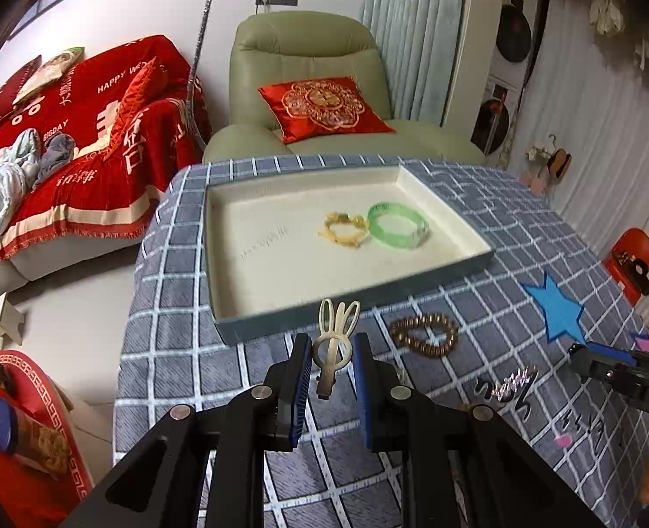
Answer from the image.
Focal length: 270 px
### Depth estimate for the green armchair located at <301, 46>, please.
About 92.7 cm.

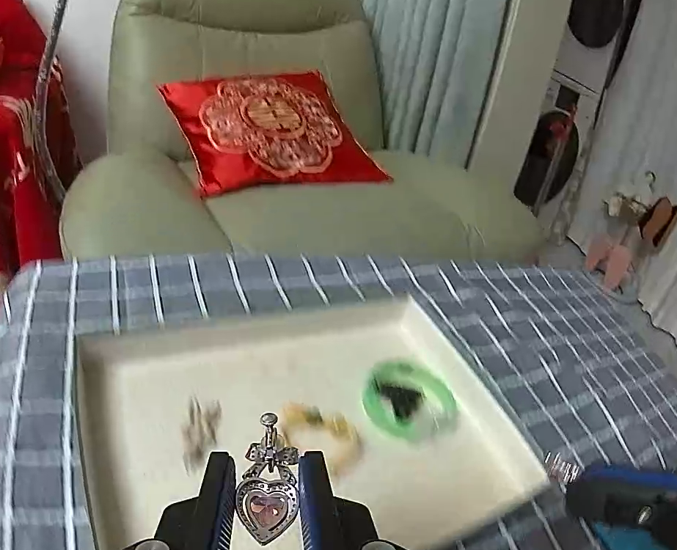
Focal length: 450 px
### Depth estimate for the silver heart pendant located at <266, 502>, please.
About 11.8 cm.

